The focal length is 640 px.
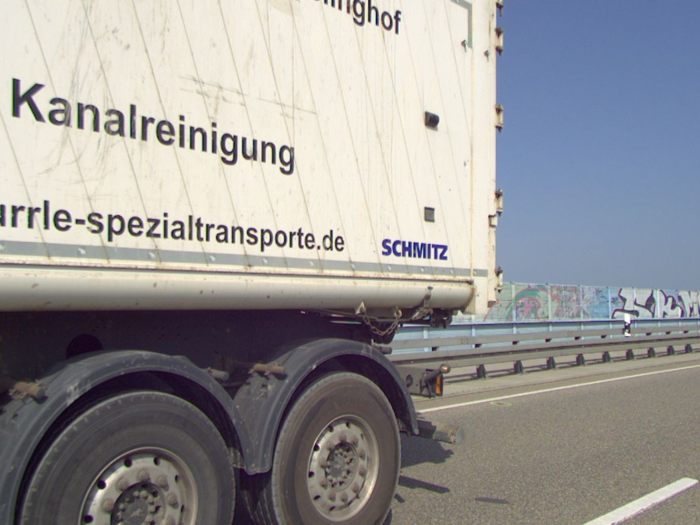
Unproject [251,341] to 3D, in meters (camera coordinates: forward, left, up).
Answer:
(3.71, 0.58, -0.45)

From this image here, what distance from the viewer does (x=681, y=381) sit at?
40.8 feet

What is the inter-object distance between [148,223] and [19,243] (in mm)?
654

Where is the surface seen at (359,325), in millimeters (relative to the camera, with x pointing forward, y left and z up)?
(4319, -51, -411)

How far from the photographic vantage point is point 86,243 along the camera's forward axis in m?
2.49

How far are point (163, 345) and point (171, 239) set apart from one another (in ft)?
2.71

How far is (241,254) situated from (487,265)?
2261 millimetres

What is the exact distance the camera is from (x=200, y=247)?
9.51 ft

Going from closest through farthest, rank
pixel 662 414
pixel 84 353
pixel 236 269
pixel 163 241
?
pixel 163 241 → pixel 236 269 → pixel 84 353 → pixel 662 414

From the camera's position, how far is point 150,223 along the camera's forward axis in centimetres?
323

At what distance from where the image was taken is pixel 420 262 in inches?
169

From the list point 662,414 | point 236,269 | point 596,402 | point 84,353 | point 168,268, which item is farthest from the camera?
point 596,402

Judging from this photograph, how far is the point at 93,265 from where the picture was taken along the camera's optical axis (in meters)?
2.99

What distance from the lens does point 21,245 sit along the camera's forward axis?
228cm

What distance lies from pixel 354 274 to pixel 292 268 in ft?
2.28

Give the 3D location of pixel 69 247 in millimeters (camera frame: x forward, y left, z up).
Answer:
(2909, 1324, 69)

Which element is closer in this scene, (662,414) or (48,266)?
(48,266)

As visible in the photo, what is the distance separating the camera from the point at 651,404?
9.68 meters

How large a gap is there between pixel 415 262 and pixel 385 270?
0.28 meters

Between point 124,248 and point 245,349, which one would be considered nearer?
point 124,248

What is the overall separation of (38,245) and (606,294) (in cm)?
2246

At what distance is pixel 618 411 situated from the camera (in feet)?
29.2

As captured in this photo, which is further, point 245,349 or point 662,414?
point 662,414
